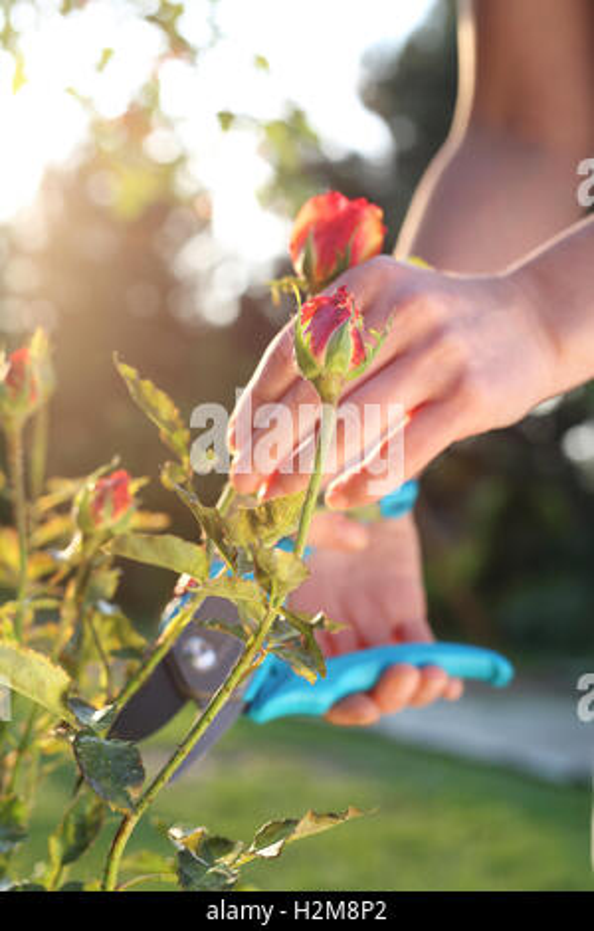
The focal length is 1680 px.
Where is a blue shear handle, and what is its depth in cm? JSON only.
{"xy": [361, 676], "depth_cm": 93.8}
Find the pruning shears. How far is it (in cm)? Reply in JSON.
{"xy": [274, 678], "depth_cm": 88.4}
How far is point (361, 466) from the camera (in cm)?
73.1
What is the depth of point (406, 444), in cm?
73.0
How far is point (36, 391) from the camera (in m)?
0.813
